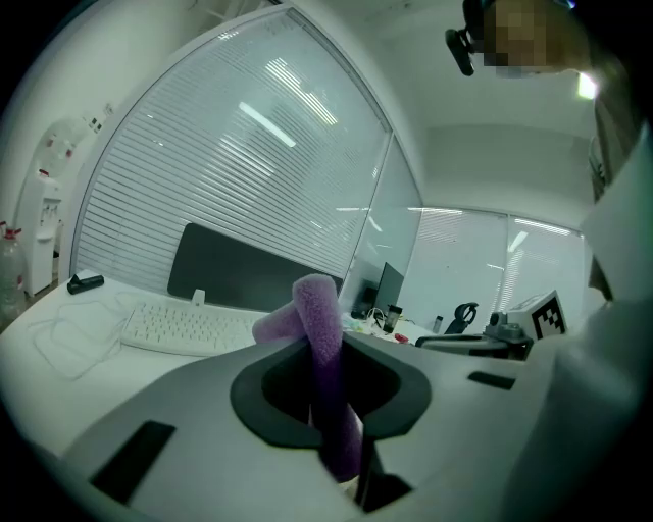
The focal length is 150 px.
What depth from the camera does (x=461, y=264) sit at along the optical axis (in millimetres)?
1501

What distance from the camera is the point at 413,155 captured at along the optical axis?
1423mm

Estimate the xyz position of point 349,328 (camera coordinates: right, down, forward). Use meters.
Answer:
(0.124, 0.364, 0.756)

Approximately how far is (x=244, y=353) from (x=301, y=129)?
32.06 inches

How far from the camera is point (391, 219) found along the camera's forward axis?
1298mm

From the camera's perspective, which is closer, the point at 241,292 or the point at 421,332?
the point at 241,292

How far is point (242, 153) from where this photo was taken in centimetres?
44.6

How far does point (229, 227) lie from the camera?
47.7 centimetres

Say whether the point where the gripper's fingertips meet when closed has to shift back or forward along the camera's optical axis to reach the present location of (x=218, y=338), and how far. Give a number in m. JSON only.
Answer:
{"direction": "forward", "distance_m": 0.188}

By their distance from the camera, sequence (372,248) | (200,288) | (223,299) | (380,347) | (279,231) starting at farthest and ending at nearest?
(372,248) > (279,231) > (223,299) > (200,288) > (380,347)

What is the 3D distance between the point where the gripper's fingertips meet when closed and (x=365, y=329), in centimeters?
82.5

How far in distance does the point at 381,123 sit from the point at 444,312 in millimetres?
2022

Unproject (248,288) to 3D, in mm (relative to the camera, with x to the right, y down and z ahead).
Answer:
(-291, 110, 541)

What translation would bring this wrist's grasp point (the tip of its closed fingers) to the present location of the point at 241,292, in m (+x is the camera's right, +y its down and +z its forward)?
(-0.320, 0.069, 0.414)

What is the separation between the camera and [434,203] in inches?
72.32

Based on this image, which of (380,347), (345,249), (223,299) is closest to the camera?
(380,347)

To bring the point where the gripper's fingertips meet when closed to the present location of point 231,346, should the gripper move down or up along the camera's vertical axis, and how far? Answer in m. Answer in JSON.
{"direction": "down", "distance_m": 0.149}

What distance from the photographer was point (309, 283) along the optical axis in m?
0.101

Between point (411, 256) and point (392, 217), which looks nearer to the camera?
point (392, 217)

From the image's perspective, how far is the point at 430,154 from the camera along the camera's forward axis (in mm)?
1955

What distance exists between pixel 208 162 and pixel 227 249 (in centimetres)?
29.8

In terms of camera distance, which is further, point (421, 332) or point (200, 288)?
point (421, 332)

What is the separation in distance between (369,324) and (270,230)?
0.758 metres

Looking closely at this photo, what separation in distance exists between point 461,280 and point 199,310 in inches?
88.94

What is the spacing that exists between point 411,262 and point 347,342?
6.956ft

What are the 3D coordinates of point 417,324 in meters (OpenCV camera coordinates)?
(1.105, 0.790, 1.608)

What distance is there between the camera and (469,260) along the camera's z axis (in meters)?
1.449
